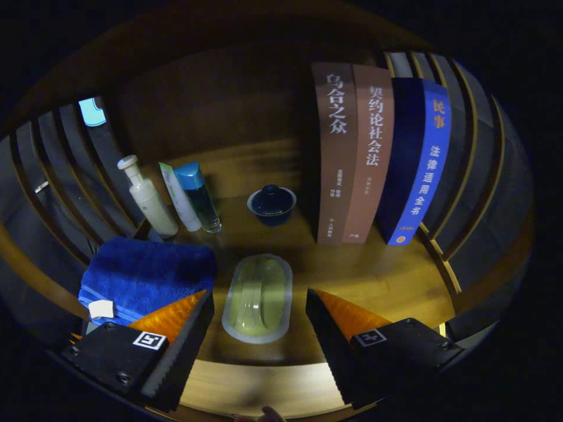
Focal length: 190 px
which is nearer, the wooden countertop at [385, 281] or the blue-capped bottle at [199, 196]
Reply in plain English.
It looks like the wooden countertop is nearer.
6 in — is the dark blue lidded cup at [271, 204] closer than that to the camera? Return a boolean.
false
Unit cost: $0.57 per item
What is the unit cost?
The unit cost is $0.57 per item.
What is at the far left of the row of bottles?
It is a white pump bottle.
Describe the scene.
A wide-angle view shows a wooden surface with a blue towel, a few bottles, a small dark bowl and a clear oval container. Three thick books with Chinese titles stand on the right, two brown and one blue. The two jaws of a gripper reach in from the bottom.
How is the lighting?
Dim, with dark edges.
